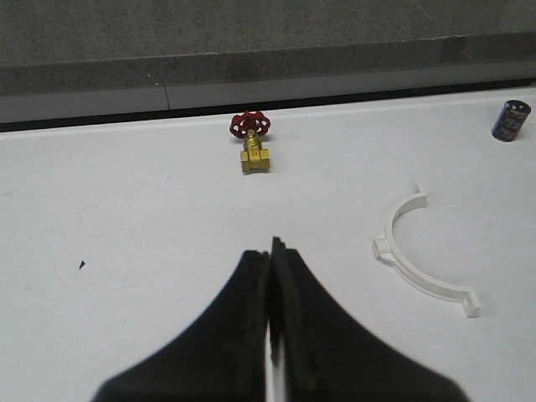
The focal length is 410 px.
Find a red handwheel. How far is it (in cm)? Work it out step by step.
Position in the image: (249, 121)
Edges: (231, 126), (269, 121)
Size in the image = sqrt((269 - 231)^2 + (126 - 121)^2) = 38 px
Physical size: about 5.0 cm
Depth = focal length * physical size / size in the image = 410 * 5.0 / 38 = 53.9 cm
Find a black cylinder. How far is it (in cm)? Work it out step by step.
Position in the image: (516, 110)
Edges: (501, 140), (520, 101)
Size in the image = sqrt((520 - 501)^2 + (140 - 101)^2) = 43 px
Physical size: about 5.3 cm
Depth = focal length * physical size / size in the image = 410 * 5.3 / 43 = 50.5 cm
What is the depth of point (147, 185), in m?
0.487
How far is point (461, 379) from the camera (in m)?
0.334
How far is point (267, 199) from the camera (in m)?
0.472
